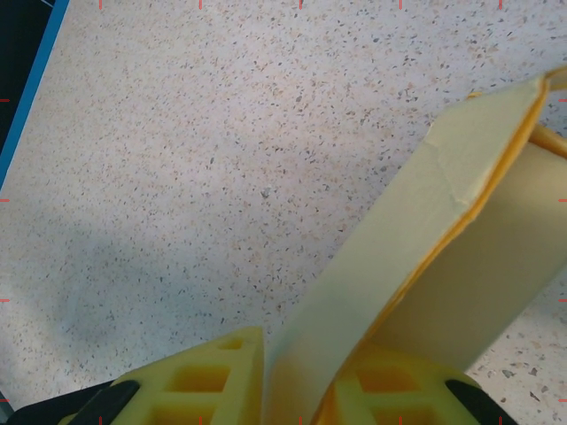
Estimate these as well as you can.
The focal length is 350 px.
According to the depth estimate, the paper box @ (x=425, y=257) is 6.0 cm from the camera.
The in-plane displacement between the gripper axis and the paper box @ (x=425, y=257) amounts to 2.3 cm right and 3.9 cm up.
